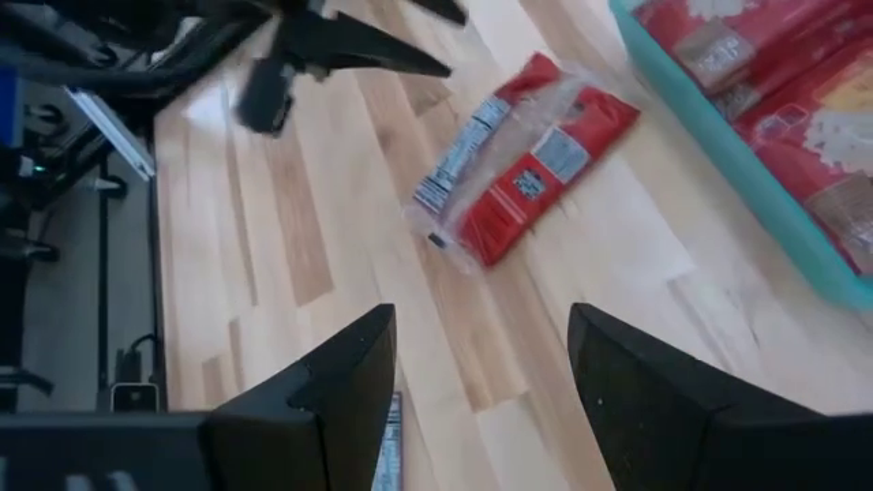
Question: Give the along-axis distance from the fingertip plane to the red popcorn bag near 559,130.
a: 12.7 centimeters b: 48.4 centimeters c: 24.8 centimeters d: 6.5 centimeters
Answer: c

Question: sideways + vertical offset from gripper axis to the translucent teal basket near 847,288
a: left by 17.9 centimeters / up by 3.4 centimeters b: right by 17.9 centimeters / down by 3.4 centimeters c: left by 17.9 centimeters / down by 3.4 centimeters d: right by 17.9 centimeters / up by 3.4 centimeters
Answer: b

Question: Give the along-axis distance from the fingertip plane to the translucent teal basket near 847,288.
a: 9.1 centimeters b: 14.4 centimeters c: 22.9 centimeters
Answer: a

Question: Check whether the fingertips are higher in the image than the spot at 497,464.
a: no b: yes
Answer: b

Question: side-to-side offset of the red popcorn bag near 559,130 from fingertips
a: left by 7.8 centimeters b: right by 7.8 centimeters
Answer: b

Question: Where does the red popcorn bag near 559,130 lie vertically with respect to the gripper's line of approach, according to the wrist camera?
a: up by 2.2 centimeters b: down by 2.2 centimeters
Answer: a

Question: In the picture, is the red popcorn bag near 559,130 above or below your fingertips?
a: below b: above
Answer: b

